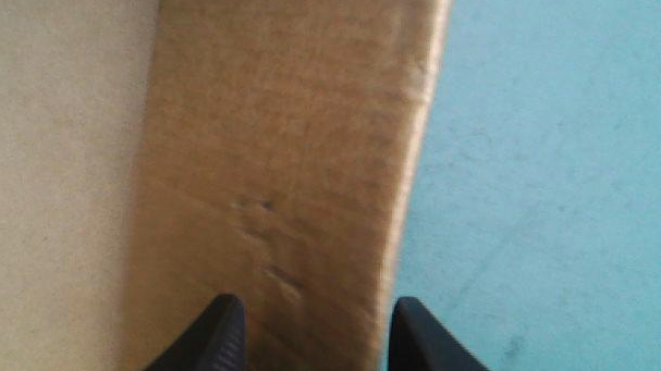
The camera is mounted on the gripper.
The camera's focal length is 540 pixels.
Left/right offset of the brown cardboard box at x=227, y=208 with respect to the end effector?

left: 1.0 inches

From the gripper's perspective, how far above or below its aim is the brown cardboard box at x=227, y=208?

up: 0.7 inches

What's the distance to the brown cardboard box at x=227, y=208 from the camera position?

about 5.7 inches

